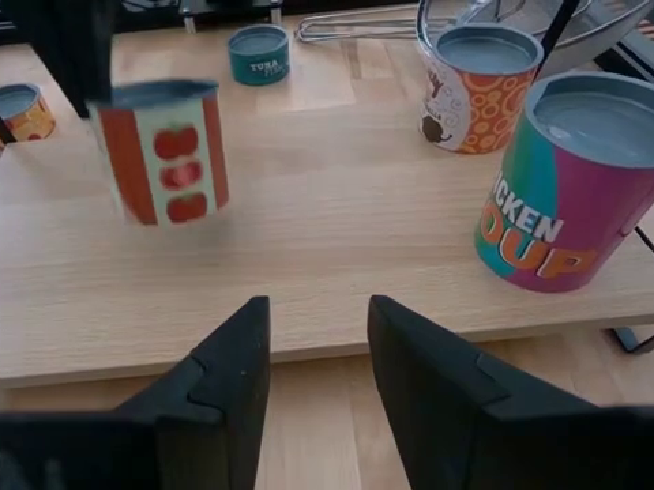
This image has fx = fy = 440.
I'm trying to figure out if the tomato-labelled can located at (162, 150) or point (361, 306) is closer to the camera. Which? tomato-labelled can located at (162, 150)
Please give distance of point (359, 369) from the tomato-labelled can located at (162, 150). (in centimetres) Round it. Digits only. 16
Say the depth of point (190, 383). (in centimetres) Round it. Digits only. 6
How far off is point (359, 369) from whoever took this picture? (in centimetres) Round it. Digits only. 26
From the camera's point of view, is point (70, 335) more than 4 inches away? Yep.
